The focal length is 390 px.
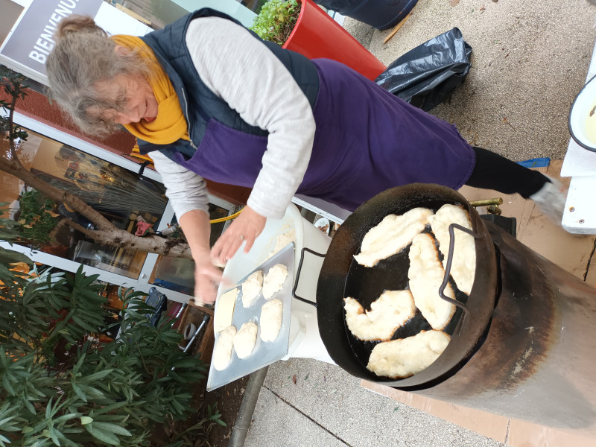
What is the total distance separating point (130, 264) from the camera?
4070 mm

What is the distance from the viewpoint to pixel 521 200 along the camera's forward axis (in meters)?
2.03

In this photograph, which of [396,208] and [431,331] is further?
[396,208]

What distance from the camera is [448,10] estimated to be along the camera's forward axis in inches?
120

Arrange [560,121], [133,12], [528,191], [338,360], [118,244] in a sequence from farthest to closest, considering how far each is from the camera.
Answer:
[133,12], [118,244], [560,121], [528,191], [338,360]

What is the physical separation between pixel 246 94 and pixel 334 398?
248 cm

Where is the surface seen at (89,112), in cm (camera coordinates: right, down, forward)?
(-63, -34, 116)

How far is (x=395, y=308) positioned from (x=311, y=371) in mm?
2091

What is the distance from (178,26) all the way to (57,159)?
10.1ft

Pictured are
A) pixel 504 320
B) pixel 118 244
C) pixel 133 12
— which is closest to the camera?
pixel 504 320

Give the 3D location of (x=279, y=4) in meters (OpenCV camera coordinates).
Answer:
(-0.16, -1.89, 3.32)

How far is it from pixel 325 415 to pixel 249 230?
2145mm

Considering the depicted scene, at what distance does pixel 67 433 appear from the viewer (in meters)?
2.34

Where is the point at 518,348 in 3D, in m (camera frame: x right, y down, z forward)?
(0.59, 0.34, 1.04)

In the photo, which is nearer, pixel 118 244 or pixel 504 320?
pixel 504 320

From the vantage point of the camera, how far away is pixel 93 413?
2.30 metres

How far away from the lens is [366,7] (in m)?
3.26

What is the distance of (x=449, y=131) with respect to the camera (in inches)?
66.0

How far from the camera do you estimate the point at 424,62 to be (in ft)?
8.93

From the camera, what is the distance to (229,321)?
2.13 m

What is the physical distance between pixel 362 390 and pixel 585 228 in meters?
1.93

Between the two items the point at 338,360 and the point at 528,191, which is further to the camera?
the point at 528,191

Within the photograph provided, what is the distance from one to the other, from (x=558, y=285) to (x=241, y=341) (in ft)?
4.44
